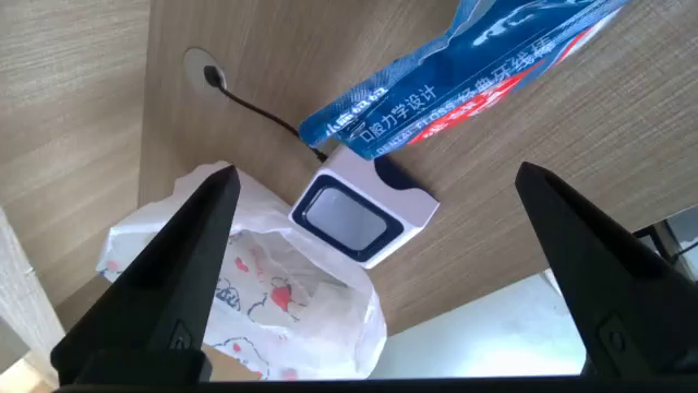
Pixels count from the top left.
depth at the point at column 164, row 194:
61 centimetres
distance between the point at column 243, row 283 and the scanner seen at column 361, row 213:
27 centimetres
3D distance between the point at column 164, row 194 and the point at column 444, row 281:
49 centimetres
